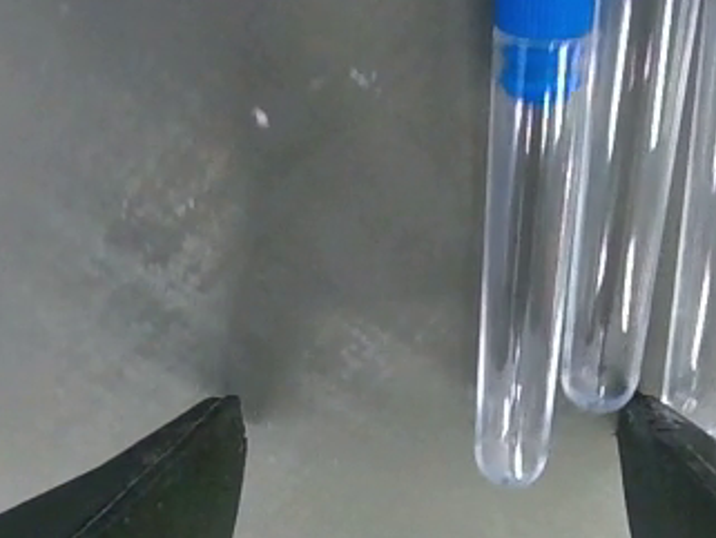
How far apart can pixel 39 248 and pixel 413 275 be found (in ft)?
0.199

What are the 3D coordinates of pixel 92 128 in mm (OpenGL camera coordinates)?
(-39, 21, -134)

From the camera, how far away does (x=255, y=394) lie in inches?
6.06

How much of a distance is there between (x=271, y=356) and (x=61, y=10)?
0.204ft

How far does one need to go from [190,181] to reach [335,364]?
0.127 feet

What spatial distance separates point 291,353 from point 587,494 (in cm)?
6.0

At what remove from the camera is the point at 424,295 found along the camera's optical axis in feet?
0.462

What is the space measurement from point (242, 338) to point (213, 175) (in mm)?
29

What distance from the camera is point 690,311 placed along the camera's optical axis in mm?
135

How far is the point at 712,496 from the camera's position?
0.309 ft

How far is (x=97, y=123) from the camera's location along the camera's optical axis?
13.4 cm

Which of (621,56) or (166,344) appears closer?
(621,56)

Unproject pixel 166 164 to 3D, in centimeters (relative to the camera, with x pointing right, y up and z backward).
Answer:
(-2.9, 1.6, -13.5)

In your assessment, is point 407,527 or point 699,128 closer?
point 699,128

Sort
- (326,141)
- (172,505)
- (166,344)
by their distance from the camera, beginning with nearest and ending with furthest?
(172,505), (326,141), (166,344)

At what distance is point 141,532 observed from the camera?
0.326 feet

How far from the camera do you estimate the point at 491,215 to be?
13.2 cm

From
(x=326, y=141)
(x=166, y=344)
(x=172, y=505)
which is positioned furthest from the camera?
(x=166, y=344)

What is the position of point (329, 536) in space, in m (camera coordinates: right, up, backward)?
(-0.006, -0.052, -0.168)

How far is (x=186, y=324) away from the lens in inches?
5.85

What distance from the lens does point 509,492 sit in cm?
15.8

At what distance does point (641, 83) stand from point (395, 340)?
5.6 centimetres

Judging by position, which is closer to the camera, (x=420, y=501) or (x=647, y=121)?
(x=647, y=121)
